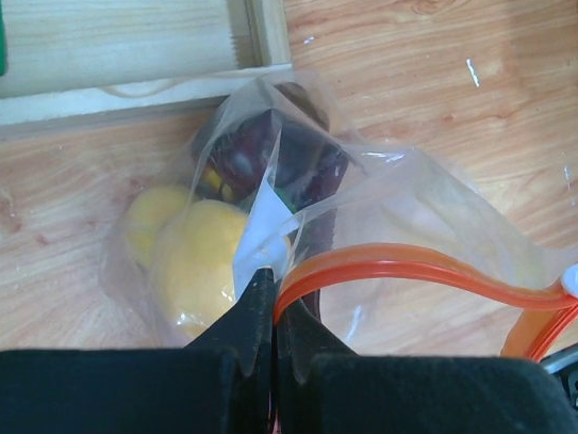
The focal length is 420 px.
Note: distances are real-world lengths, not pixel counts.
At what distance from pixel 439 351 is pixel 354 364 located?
40.4cm

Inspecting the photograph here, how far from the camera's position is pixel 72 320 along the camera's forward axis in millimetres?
307

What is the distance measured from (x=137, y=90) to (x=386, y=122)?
20.8cm

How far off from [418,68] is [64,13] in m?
0.283

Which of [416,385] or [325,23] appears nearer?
[416,385]

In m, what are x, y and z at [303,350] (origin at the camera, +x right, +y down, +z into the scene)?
(0.003, 0.026, 0.080)

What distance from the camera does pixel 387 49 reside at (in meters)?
0.360

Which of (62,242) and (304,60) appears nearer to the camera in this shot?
(62,242)

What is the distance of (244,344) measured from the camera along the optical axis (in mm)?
83

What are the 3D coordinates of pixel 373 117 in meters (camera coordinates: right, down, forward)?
(0.072, -0.085, 0.361)

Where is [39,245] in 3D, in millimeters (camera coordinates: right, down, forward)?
(-184, 21, 298)

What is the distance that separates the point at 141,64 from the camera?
0.998 feet

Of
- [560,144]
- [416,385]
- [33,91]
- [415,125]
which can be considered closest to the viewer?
[416,385]

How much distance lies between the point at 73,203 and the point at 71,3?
0.141 m

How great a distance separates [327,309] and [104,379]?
340 mm

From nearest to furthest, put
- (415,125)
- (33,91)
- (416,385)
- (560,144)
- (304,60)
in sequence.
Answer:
(416,385)
(33,91)
(304,60)
(415,125)
(560,144)

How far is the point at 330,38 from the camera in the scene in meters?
0.346

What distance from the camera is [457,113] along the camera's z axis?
0.382m

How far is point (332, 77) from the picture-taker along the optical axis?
1.146ft

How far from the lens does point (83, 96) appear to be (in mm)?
253

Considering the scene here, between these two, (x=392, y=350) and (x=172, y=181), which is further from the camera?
(x=392, y=350)

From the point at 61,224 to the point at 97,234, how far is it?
0.026 metres

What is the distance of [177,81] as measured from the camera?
0.875ft
